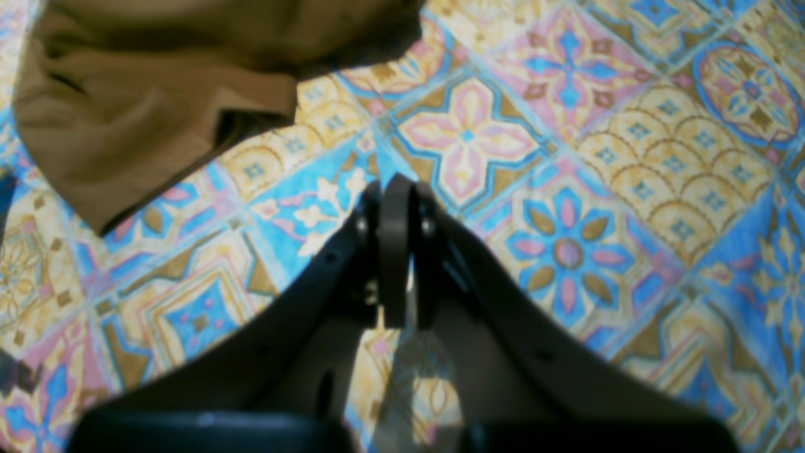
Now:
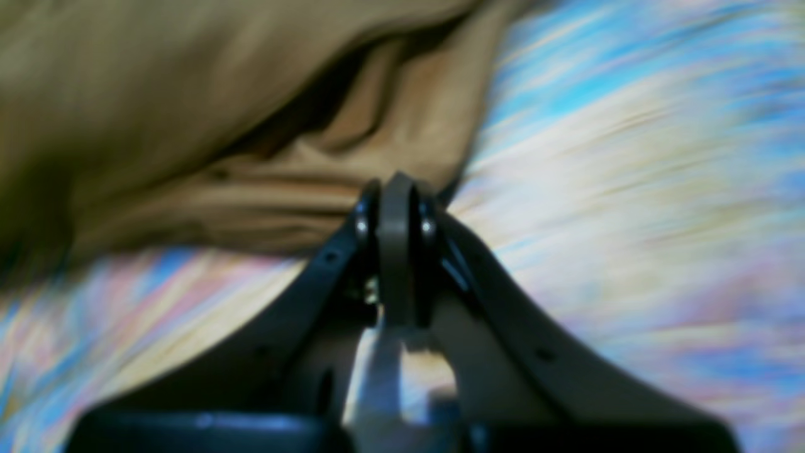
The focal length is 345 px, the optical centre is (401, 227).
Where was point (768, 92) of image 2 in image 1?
out of view
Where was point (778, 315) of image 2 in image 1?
[592, 34]
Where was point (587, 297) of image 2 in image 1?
[486, 33]
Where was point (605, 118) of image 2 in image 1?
out of view
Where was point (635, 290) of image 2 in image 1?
[513, 28]
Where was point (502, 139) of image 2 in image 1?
out of view
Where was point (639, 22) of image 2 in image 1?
out of view
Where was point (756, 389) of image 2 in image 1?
[576, 68]
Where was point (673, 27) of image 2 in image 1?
out of view
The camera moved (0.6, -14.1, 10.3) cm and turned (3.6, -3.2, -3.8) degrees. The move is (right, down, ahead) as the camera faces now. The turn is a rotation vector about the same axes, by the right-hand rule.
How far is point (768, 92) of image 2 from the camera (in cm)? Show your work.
Match in image 1: out of view, so can't triangulate
Estimated depth ≈ 16.6 cm
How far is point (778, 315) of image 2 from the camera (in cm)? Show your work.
Match in image 1: (592, 34)
Lens distortion: too large to triangulate
Estimated depth ≈ 13.0 cm
